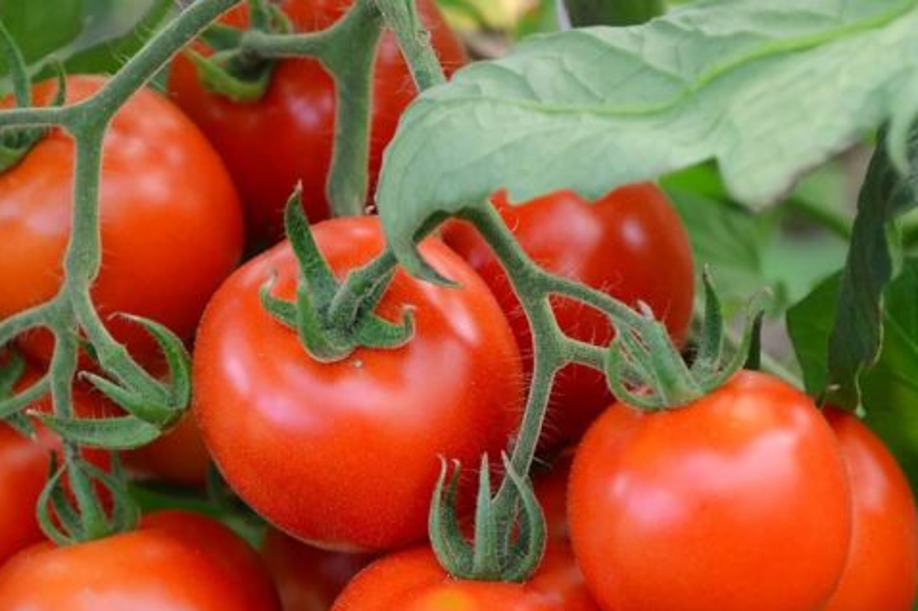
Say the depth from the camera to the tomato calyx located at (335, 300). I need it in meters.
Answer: 0.568 metres
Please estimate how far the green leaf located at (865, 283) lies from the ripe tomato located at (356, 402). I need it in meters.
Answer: 0.119 metres
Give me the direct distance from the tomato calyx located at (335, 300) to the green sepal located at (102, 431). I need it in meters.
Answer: 0.068 metres
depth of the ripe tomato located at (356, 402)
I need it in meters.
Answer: 0.576 metres
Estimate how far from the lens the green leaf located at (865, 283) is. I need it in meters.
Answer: 0.610 metres
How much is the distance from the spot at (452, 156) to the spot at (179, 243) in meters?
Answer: 0.137 metres
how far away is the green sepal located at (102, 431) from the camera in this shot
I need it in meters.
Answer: 0.605 metres
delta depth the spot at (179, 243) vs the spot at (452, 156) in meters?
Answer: 0.122 metres
